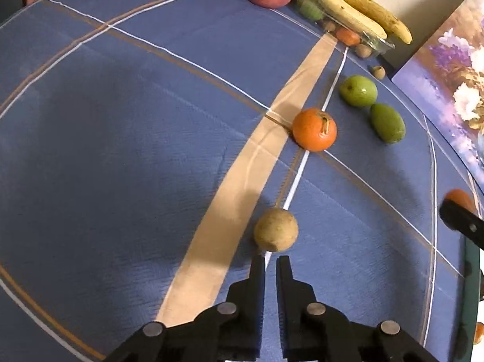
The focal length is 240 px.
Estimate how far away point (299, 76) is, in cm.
23.2
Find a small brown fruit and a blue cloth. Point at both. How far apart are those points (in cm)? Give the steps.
Small brown fruit: pixel (275, 230), depth ≈ 13.1 cm
Blue cloth: pixel (126, 119), depth ≈ 13.6 cm
Offset across the image ≈ 12.3 cm
Depth offset = 13.6 − 13.1 = 0.5 cm
Distance = √(offset across the image² + depth offset²) = √(12.3² + 0.5²) = 12.3 cm
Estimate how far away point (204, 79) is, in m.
0.177
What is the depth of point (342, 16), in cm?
28.9
